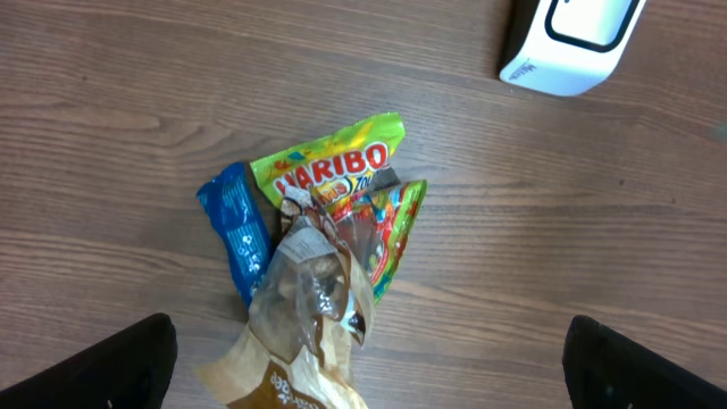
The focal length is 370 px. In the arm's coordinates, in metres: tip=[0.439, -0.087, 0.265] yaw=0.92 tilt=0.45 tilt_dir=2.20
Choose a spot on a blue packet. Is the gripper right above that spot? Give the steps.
Blue packet: at (223, 194)
Going straight down, the gripper lands at: (329, 241)
Error right in the image ≈ -0.086 m
Error up in the image ≈ 0.035 m
Image right, in the arm's axes = (cos(yaw), sin(yaw)) = (cos(0.92), sin(0.92)) = (0.606, 0.796)
Image up, in the arm's axes = (-sin(yaw), cos(yaw)) = (-0.796, 0.606)
Move = error right × image right + error up × image up = -0.086 × (0.606, 0.796) + 0.035 × (-0.796, 0.606) = (-0.080, -0.047) m
New position = tip + move = (0.439, -0.087) + (-0.080, -0.047) = (0.359, -0.134) m
Distance to move = √((-0.080)² + (-0.047)²) = 0.093 m
Lined up (within 0.02 m)? 0.093 ≥ 0.02, so no
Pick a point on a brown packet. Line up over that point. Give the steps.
Brown packet: at (284, 369)
Going straight down, the gripper lands at: (329, 241)
Error right in the image ≈ -0.033 m
Error up in the image ≈ -0.093 m
Image right, in the arm's axes = (cos(yaw), sin(yaw)) = (cos(0.92), sin(0.92)) = (0.606, 0.796)
Image up, in the arm's axes = (-sin(yaw), cos(yaw)) = (-0.796, 0.606)
Move = error right × image right + error up × image up = -0.033 × (0.606, 0.796) + (-0.093) × (-0.796, 0.606) = (0.054, -0.083) m
New position = tip + move = (0.439, -0.087) + (0.054, -0.083) = (0.493, -0.170) m
Distance to move = √(0.054² + (-0.083)²) = 0.099 m
Already lined up (within 0.02 m)? 0.099 ≥ 0.02, so no
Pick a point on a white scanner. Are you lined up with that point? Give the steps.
White scanner: at (569, 33)
Going straight down, the gripper lands at: (329, 241)
Error right in the image ≈ 0.202 m
Error up in the image ≈ 0.175 m
Image right, in the arm's axes = (cos(yaw), sin(yaw)) = (cos(0.92), sin(0.92)) = (0.606, 0.796)
Image up, in the arm's axes = (-sin(yaw), cos(yaw)) = (-0.796, 0.606)
Move = error right × image right + error up × image up = 0.202 × (0.606, 0.796) + 0.175 × (-0.796, 0.606) = (-0.017, 0.267) m
New position = tip + move = (0.439, -0.087) + (-0.017, 0.267) = (0.422, 0.180) m
Distance to move = √((-0.017)² + 0.267²) = 0.268 m
Lined up (within 0.02 m)? 0.268 ≥ 0.02, so no
